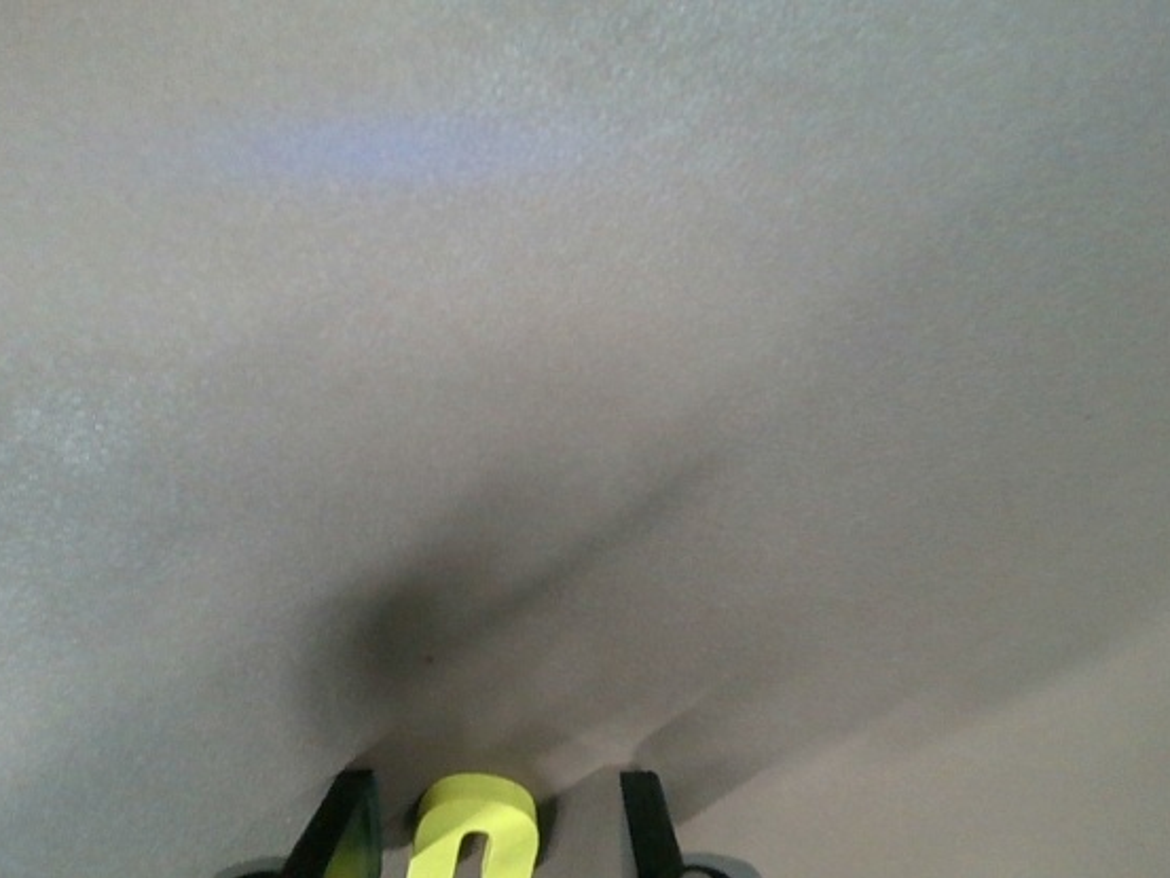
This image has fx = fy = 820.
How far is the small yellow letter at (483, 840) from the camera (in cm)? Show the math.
True span ≈ 2.4 cm
Edge pixels: (413, 833), (541, 847)
Span in pixels = √((541 − 413)² + (847 − 833)²) = 129 px
Distance from the camera = focal length × true span / span in pixels = 820 × 2.4 / 129 = 15.3 cm
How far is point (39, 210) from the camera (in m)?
0.120
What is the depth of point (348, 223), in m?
0.125
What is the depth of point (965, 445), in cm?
14.5
